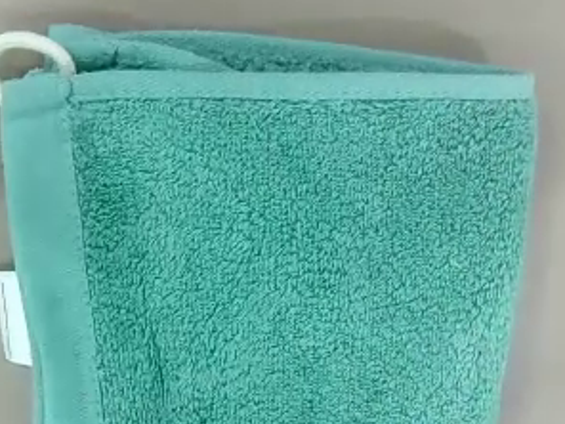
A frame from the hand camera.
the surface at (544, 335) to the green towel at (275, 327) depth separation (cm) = 6.0
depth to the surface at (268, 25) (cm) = 21.0
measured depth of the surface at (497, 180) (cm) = 21.2
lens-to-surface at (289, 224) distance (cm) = 19.9
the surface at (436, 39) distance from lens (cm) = 22.4
